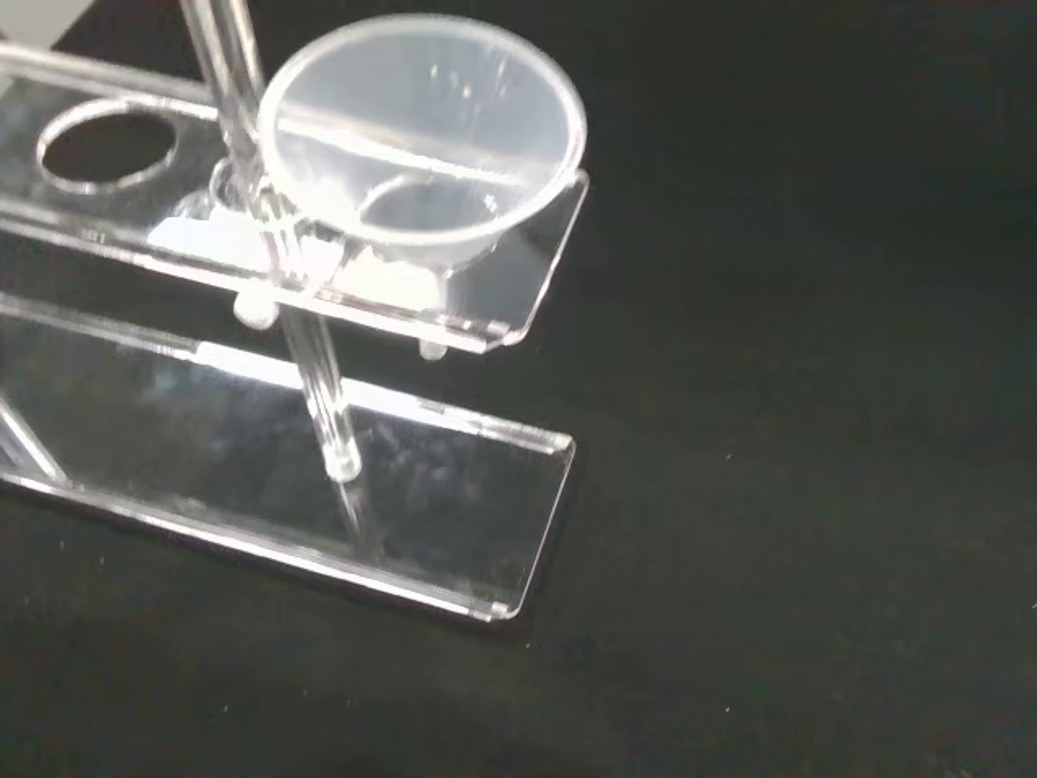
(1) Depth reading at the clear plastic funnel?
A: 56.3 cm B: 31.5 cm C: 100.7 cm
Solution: B
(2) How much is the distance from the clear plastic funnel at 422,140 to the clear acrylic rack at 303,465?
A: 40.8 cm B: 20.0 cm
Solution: B
